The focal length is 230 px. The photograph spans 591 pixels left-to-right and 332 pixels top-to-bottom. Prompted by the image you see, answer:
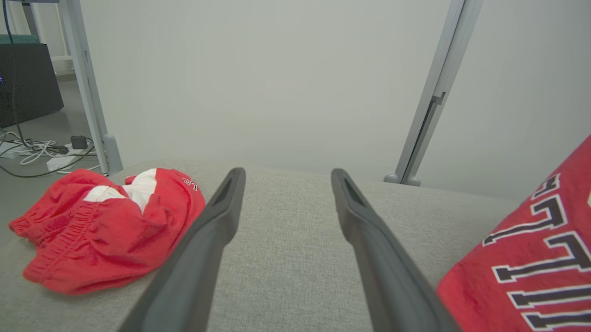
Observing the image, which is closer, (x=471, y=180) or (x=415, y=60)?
(x=415, y=60)

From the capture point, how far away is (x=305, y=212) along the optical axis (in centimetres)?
30.4

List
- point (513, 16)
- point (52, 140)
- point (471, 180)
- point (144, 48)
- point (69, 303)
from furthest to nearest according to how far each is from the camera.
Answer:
point (52, 140) → point (471, 180) → point (144, 48) → point (513, 16) → point (69, 303)

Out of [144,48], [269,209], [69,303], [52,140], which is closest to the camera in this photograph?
[69,303]

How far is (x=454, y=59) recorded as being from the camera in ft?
1.820

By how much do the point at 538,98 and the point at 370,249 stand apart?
81.4 centimetres

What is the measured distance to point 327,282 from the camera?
213 mm

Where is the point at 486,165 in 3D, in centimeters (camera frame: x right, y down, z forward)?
(57.1, 1.4, 66.0)

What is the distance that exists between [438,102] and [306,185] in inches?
18.74

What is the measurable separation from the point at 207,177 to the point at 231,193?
31.4 cm

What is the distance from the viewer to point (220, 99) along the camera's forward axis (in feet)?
2.187

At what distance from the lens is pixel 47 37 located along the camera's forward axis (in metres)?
2.145

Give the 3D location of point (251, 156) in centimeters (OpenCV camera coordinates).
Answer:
(-14.3, -1.4, 73.9)

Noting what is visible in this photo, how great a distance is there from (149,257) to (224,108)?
1.798ft

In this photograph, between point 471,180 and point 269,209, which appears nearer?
point 269,209

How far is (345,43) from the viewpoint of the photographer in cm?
56.7

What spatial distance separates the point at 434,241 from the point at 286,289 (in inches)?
7.51

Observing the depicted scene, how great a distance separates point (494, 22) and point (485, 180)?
0.443 m

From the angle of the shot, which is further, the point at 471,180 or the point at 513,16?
the point at 471,180

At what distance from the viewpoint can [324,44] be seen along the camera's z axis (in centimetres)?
57.3

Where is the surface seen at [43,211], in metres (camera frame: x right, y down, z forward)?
(-0.292, 0.059, 0.247)

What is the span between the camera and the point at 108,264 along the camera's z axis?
0.180 metres

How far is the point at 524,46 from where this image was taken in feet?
1.698
